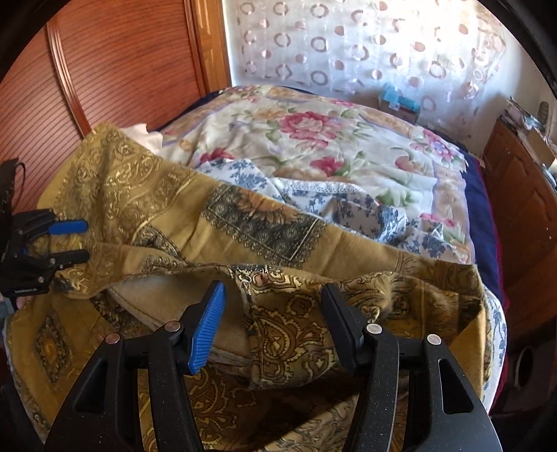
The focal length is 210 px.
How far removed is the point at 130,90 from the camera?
0.607 m

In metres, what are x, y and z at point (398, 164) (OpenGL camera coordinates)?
(0.455, 0.240, -0.657)

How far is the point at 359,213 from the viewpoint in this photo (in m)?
0.435

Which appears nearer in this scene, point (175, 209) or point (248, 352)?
point (248, 352)

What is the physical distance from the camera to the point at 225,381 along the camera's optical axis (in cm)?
10.9

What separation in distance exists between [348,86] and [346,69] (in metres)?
0.147

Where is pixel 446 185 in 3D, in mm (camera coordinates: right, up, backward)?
(638, 164, -586)

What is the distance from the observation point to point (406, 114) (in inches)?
43.89

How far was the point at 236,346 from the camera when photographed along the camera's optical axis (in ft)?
0.348

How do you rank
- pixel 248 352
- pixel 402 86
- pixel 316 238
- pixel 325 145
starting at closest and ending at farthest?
pixel 248 352 < pixel 316 238 < pixel 325 145 < pixel 402 86

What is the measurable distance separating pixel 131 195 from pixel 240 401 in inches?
8.23

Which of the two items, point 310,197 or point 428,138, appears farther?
point 428,138

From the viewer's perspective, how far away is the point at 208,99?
98.3 centimetres

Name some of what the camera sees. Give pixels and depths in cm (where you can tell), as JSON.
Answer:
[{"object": "wooden wardrobe", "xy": [122, 70]}, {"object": "flower-print bedspread", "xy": [313, 139], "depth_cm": 74.4}, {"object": "blue-and-white floral garment", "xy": [348, 205], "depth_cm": 45.8}]

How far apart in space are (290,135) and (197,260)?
0.735 m

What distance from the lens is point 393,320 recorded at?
11.7cm

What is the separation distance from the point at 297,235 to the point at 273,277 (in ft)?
0.168

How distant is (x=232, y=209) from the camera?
17.8 centimetres
